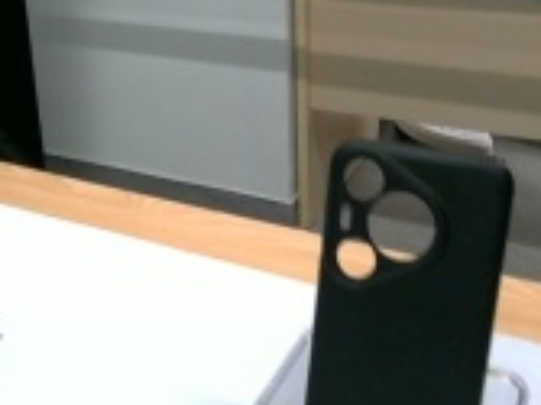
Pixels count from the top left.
the surface at (484, 56) z distance from camera:
1.4 metres
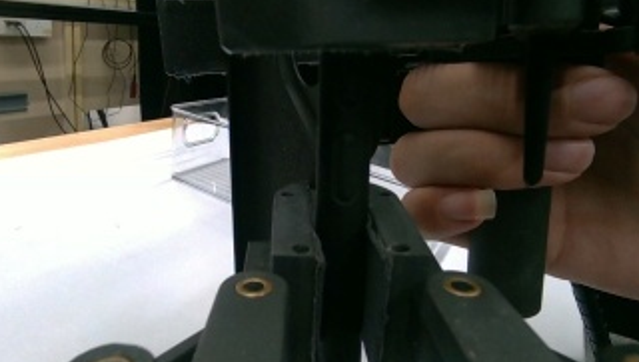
the case located at (204, 157) z distance from camera:
0.4 metres
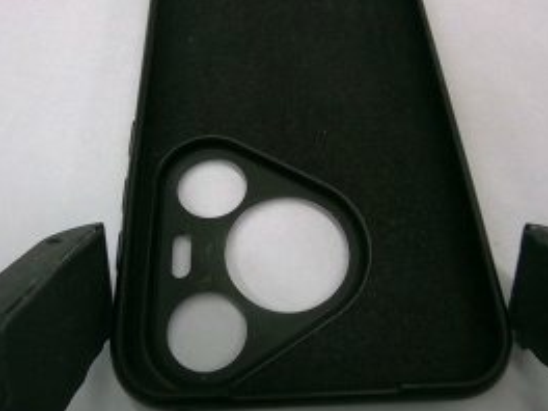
the surface at (152, 181) z distance from camera:
0.1 metres
